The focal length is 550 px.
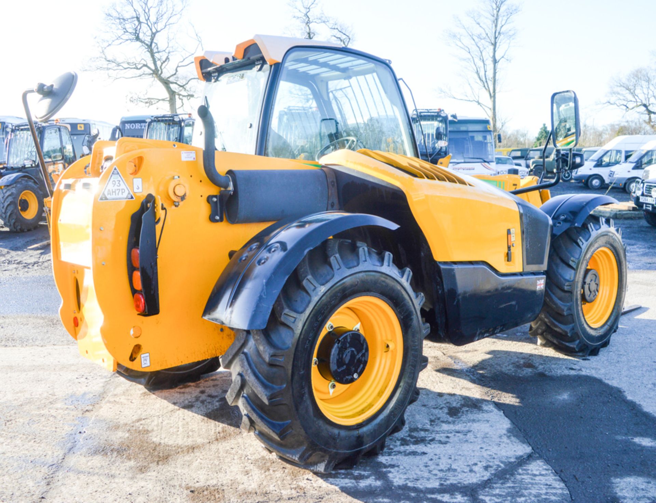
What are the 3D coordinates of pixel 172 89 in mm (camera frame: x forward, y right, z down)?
(28312, -8069, -8379)

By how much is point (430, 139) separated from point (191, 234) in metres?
2.59

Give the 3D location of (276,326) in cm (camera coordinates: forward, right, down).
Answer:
(251, -23, 35)

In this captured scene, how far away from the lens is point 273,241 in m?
2.62

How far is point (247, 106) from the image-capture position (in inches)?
132

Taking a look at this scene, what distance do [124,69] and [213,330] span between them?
94.8 ft

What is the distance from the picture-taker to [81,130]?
30953 mm

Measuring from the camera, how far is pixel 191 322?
9.15 ft

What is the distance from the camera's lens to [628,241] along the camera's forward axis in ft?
36.6

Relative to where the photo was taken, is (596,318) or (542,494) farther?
(596,318)

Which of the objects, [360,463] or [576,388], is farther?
[576,388]

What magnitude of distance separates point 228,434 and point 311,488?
2.57 ft

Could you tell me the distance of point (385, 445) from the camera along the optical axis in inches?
121

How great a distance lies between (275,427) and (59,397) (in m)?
2.08

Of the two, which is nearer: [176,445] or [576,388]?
[176,445]

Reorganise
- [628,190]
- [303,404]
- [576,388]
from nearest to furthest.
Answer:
[303,404] < [576,388] < [628,190]

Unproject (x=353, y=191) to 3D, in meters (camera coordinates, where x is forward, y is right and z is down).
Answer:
(3.25, 0.15, -0.36)

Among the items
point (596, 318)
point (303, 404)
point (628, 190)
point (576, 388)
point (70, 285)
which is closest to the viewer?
point (303, 404)

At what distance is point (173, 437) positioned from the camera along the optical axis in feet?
10.5

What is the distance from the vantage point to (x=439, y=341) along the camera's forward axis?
3.46 metres

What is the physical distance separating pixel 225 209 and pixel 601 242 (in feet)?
10.9

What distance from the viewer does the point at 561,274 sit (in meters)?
4.24

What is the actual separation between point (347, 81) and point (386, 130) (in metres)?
0.45
